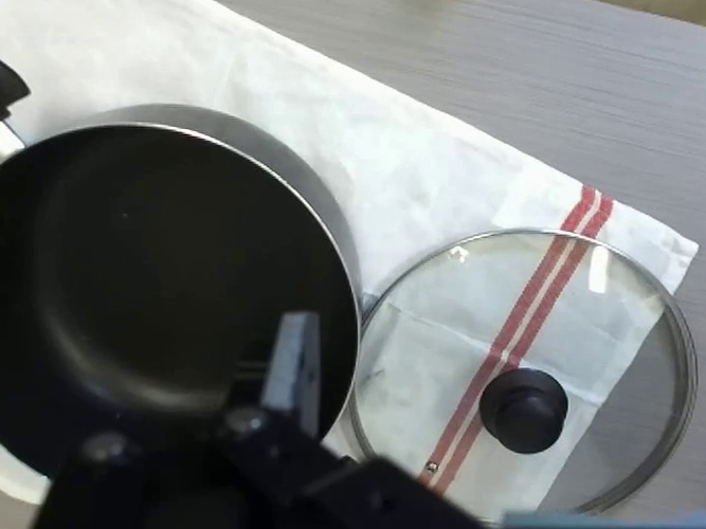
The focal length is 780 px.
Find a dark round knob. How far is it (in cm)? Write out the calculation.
Location: (523, 402)
Endpoints: (494, 378), (556, 439)
Span in pixels = √((556 − 494)² + (439 − 378)²) = 87 px
Actual span ≈ 5.7 cm
Depth = focal length × actual span ÷ span in pixels = 780 × 5.7 ÷ 87 = 51.1 cm
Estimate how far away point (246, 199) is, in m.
0.532
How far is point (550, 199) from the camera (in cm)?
51.7
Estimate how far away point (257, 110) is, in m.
0.512
